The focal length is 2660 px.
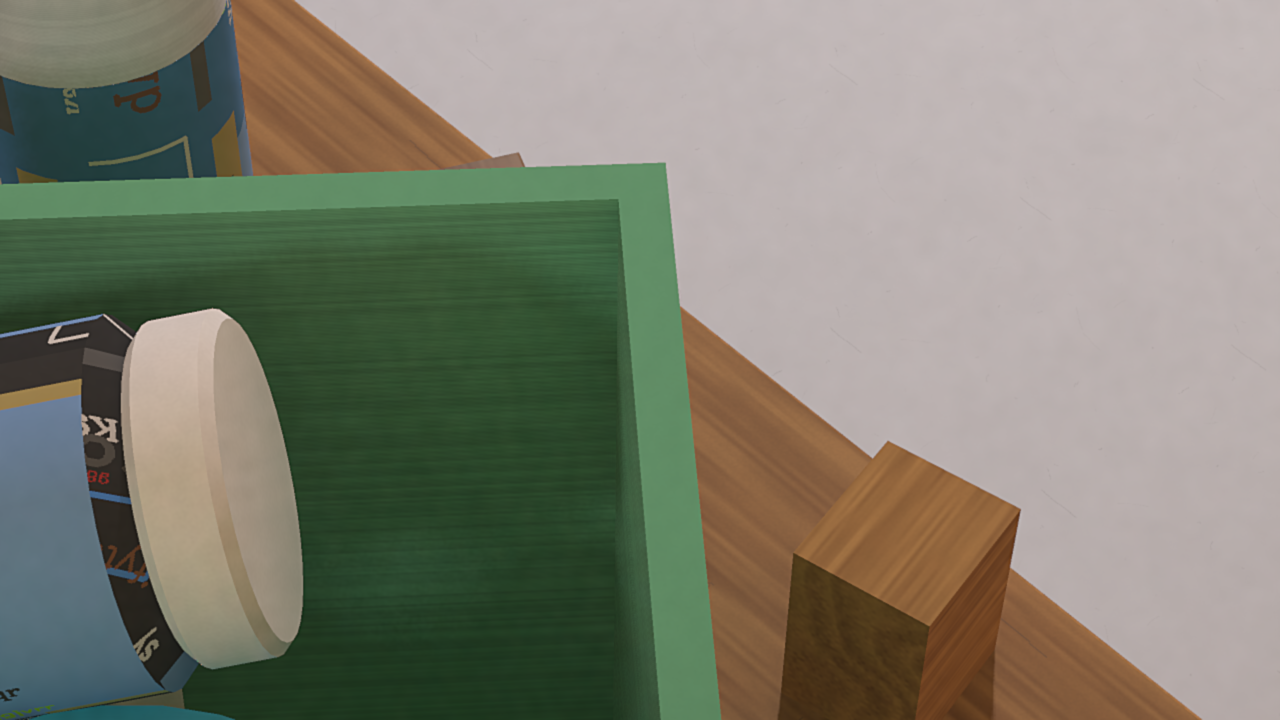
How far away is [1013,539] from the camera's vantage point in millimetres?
588

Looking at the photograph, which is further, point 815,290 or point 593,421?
point 815,290

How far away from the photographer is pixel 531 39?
79.99 inches

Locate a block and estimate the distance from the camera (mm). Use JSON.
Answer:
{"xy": [897, 593], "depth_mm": 565}

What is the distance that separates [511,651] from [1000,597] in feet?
0.371

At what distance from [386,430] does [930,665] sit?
13.6 cm

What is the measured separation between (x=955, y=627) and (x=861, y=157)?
1.387 m

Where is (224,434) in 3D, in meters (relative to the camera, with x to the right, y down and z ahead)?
(-0.066, 0.012, 0.421)

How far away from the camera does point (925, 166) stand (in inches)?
76.45

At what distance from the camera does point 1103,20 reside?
6.745ft

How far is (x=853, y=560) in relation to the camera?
1.874 feet

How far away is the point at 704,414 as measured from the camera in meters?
0.668

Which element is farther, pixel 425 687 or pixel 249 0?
pixel 249 0

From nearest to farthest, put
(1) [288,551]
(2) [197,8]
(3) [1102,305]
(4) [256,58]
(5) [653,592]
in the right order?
(5) [653,592] < (1) [288,551] < (2) [197,8] < (4) [256,58] < (3) [1102,305]

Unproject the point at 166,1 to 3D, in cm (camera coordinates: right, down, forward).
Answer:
(-10.1, -7.7, 56.9)

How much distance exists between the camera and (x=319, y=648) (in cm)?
56.8

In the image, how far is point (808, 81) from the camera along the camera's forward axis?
6.572 ft

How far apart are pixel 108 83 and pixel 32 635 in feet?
0.625
